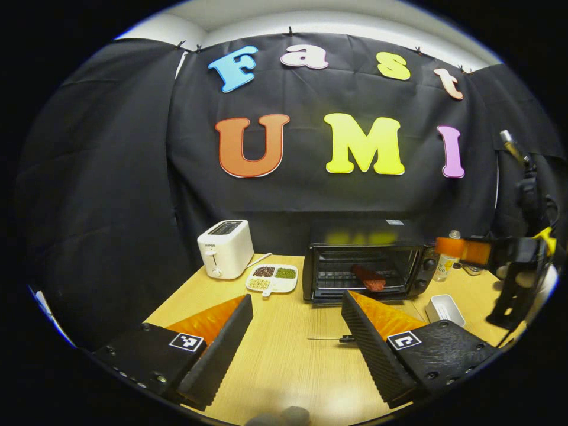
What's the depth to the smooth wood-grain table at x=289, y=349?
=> The depth is 298 mm.
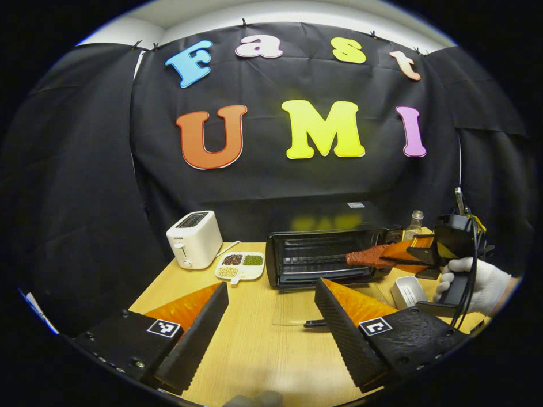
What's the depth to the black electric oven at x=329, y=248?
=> The depth is 578 mm.
